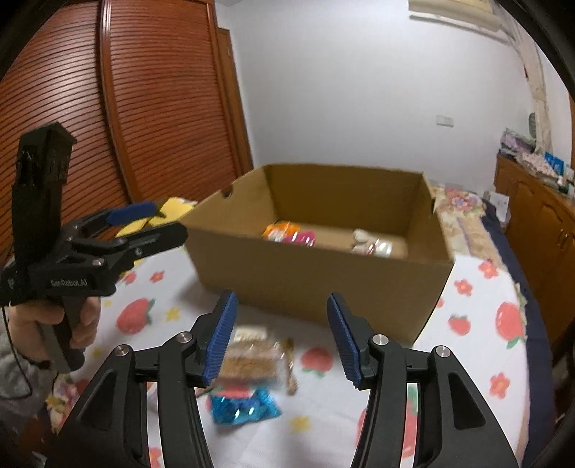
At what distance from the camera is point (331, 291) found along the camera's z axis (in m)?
0.20

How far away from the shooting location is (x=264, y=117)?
79.85 inches

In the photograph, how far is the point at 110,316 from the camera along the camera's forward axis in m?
0.28

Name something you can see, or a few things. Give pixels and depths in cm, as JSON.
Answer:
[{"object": "blue packet", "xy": [241, 407], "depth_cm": 15.4}, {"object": "biscuit pack", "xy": [255, 360], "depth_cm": 19.8}]

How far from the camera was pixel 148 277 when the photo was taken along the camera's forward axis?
0.37 m

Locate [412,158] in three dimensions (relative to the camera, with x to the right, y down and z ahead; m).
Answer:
(1.185, -0.719, 1.657)

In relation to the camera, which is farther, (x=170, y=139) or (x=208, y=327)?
(x=170, y=139)

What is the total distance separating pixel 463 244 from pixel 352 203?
69.0cm

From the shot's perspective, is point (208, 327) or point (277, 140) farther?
point (277, 140)

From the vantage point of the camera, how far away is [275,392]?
0.18 meters

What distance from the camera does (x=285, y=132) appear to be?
6.698 ft

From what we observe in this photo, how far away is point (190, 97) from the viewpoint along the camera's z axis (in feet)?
2.85

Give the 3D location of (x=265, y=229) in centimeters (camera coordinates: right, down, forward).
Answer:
(-3.2, -1.7, 43.6)

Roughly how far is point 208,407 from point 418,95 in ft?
7.11

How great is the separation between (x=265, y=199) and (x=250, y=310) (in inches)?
9.13

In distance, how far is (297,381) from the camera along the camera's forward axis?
0.628 ft

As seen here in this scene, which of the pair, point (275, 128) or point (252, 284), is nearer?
point (252, 284)

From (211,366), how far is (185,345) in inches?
0.50
